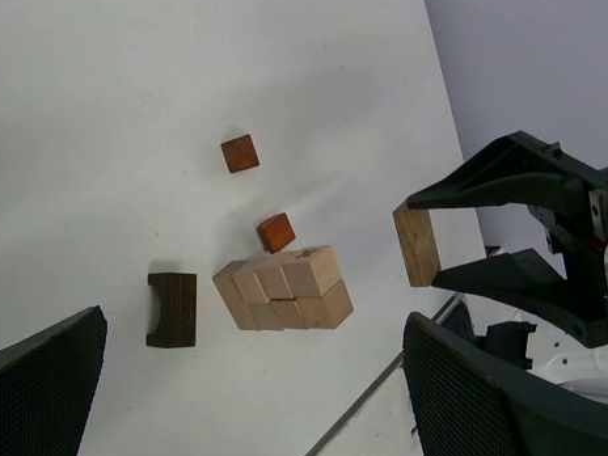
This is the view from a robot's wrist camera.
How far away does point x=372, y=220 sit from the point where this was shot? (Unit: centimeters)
around 66.7 centimeters
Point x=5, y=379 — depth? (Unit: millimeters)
around 90 millimeters
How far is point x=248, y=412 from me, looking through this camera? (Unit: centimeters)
around 48.1 centimeters
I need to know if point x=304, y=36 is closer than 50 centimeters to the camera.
no
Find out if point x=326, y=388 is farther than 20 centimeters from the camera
yes
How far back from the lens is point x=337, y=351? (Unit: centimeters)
around 58.9 centimeters
